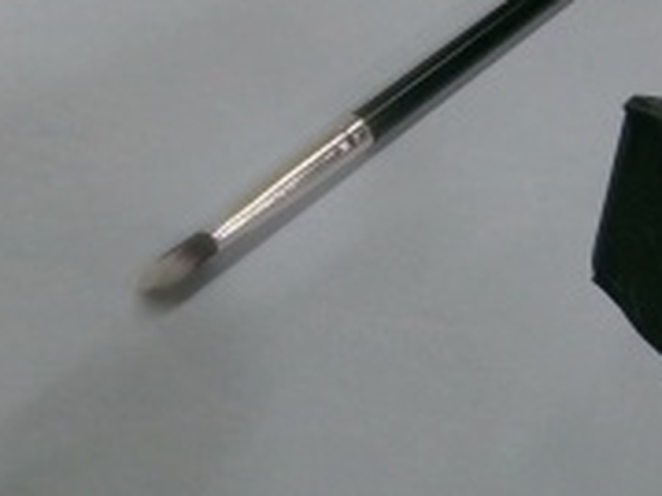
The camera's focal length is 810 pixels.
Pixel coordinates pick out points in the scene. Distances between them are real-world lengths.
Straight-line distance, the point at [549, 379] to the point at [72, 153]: 98 millimetres.
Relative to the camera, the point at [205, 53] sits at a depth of 168 millimetres.
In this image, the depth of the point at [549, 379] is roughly 149 millimetres.
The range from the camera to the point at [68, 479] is 125 millimetres.
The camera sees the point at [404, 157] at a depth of 165 millimetres.
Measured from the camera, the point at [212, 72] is 166 millimetres away.
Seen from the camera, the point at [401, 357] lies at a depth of 145 millimetres.
